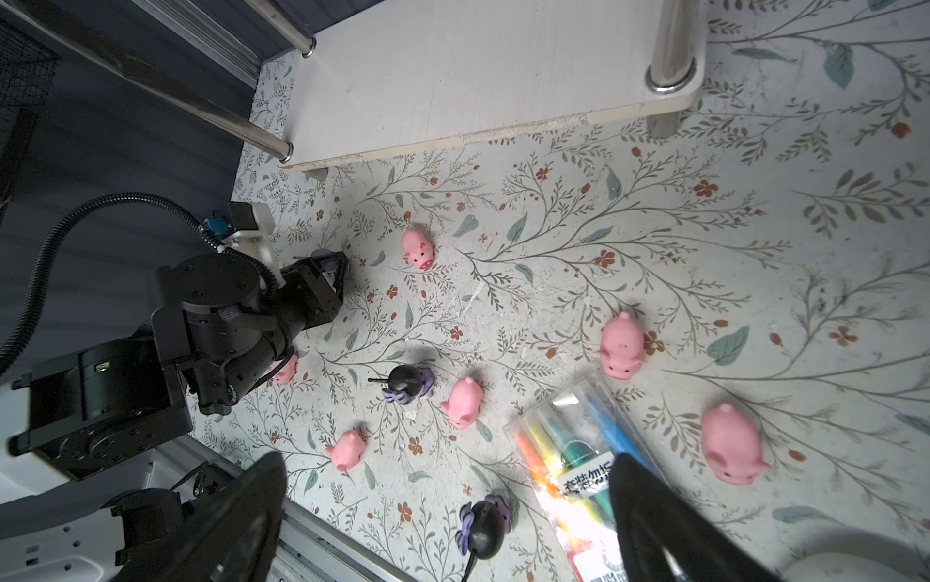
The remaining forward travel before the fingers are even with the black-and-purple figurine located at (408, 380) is 189 millimetres.
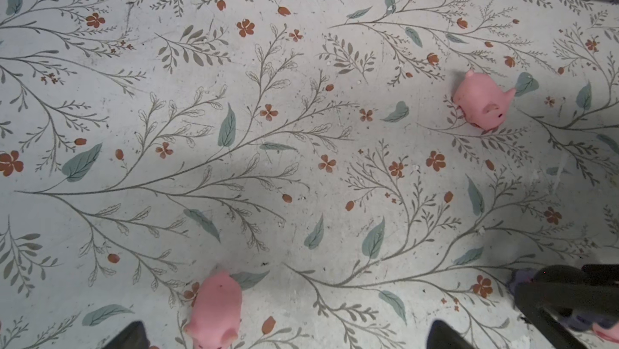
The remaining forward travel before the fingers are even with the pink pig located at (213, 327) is 56 millimetres.
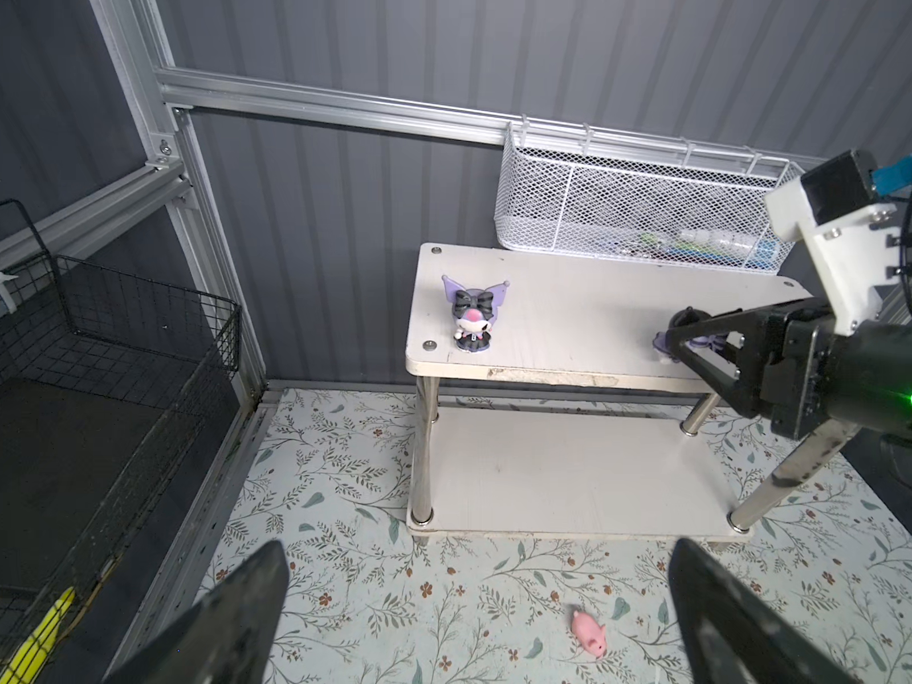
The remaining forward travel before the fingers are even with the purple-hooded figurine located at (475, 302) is 217 millimetres.
